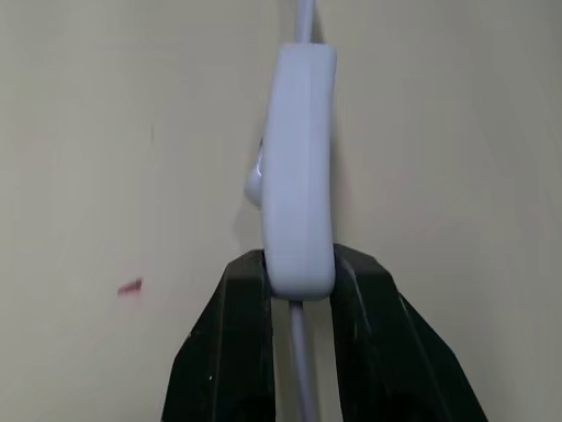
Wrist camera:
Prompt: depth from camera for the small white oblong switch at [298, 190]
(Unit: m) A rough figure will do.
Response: 0.09

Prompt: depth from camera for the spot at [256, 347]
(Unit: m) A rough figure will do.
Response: 0.06

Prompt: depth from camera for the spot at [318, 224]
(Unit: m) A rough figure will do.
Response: 0.09

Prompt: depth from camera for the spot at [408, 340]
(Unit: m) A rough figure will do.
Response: 0.07

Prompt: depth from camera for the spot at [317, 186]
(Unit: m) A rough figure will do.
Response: 0.09

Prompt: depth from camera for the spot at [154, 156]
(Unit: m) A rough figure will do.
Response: 0.13

